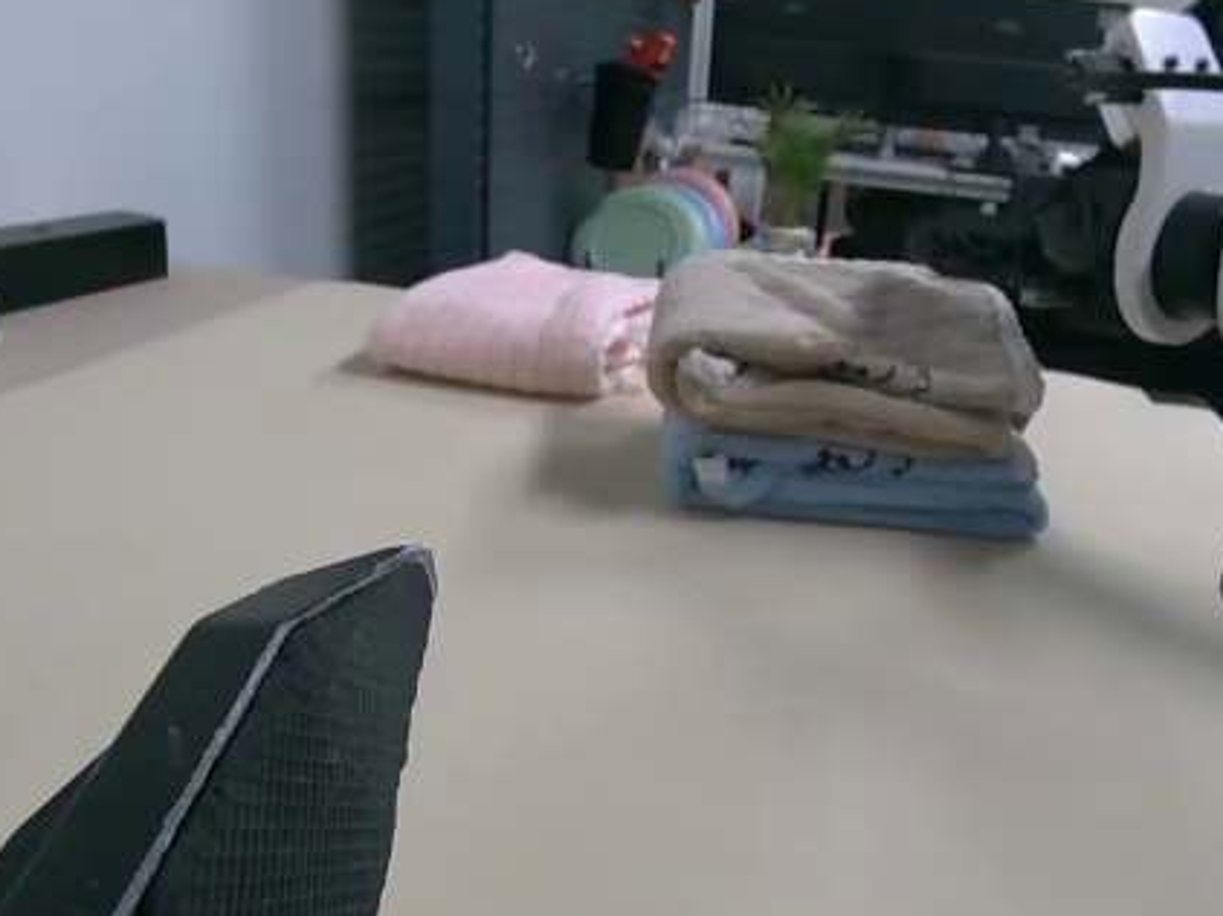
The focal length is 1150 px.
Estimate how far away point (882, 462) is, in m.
0.460
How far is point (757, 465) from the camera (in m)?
0.457
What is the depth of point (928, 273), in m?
0.506
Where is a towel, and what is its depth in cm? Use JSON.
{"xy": [894, 357], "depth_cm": 45.5}
